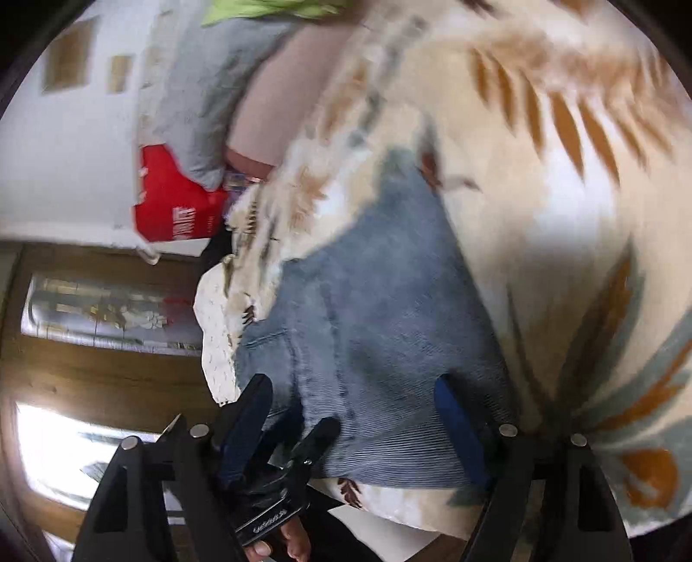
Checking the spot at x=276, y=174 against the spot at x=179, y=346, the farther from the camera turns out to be the spot at x=179, y=346.
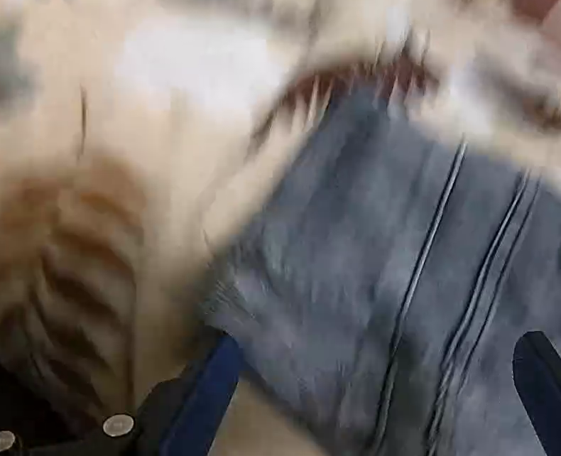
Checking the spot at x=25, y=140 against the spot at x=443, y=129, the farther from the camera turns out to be the spot at x=443, y=129.
